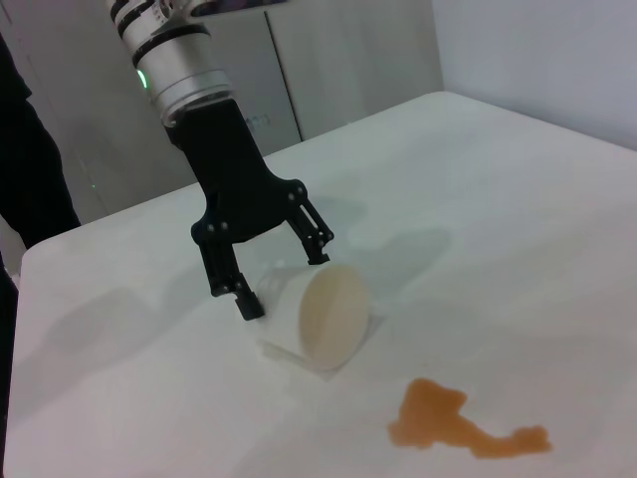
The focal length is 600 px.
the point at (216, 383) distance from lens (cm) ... 44
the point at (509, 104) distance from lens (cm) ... 77
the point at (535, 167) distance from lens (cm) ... 62
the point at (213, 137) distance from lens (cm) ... 39
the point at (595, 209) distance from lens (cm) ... 52
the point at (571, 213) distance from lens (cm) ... 53
